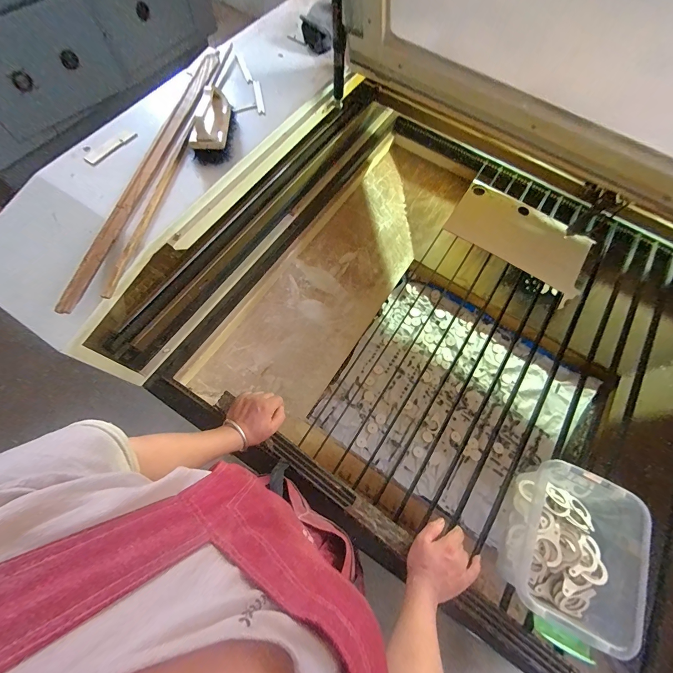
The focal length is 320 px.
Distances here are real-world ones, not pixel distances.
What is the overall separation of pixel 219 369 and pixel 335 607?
2.000 feet

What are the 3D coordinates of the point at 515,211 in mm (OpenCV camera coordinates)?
(512, -358, 908)

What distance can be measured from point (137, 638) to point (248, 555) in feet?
0.313

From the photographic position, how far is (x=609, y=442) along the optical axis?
80.9 centimetres

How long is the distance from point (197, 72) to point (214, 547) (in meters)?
0.769

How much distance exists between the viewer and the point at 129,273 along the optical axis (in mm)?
479

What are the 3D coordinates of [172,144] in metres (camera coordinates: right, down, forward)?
(-0.278, -0.326, 0.538)

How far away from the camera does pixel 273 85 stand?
0.626 metres

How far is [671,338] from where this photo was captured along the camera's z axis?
36.30 inches

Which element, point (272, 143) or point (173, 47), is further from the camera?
point (173, 47)

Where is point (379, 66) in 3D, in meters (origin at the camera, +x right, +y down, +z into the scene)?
(0.088, -0.555, 0.650)

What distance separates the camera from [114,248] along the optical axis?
470 mm

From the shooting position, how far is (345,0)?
53.0cm

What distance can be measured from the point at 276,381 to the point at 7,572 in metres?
0.685

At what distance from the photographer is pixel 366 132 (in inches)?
37.27

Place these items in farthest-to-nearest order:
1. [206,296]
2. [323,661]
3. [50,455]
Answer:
1. [206,296]
2. [50,455]
3. [323,661]

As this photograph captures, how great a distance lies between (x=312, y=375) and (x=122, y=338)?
45.9cm

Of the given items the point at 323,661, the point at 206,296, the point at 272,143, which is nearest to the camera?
the point at 323,661

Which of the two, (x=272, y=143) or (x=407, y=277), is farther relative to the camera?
(x=407, y=277)

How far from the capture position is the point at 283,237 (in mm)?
829

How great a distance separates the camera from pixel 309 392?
888mm

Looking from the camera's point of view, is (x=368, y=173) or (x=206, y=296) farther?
(x=368, y=173)

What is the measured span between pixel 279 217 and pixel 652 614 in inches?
43.89
